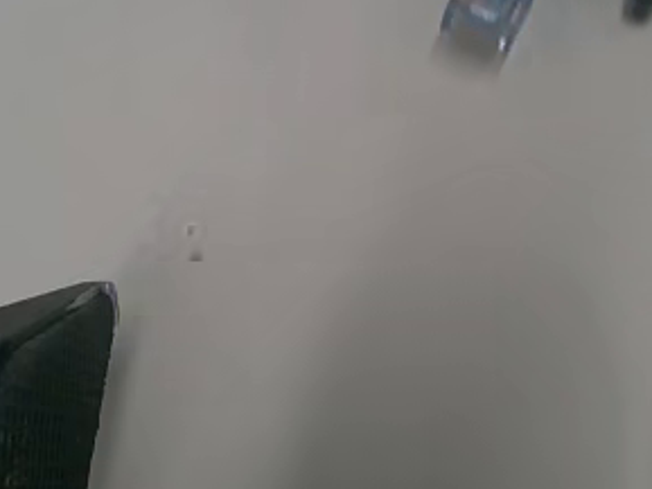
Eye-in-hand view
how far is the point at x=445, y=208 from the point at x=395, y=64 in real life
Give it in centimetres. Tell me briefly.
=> Close to 2.7 cm.
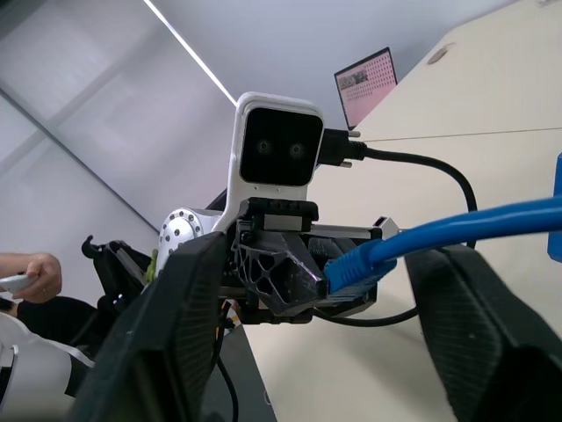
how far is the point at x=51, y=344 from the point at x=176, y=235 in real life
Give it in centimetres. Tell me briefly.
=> Close to 19.0 cm.
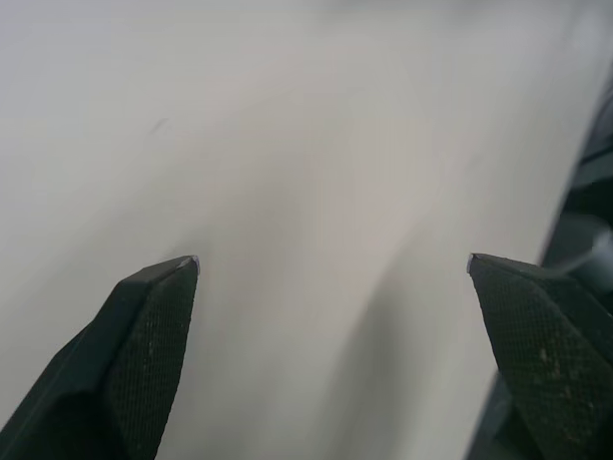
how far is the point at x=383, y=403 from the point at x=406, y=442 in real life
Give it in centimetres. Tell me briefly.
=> Close to 1.2 cm.
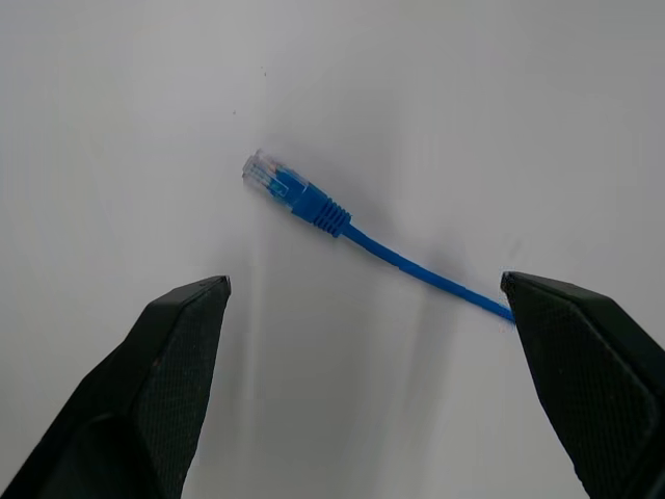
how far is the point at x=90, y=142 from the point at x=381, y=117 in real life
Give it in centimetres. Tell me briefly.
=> Close to 10.3 cm.
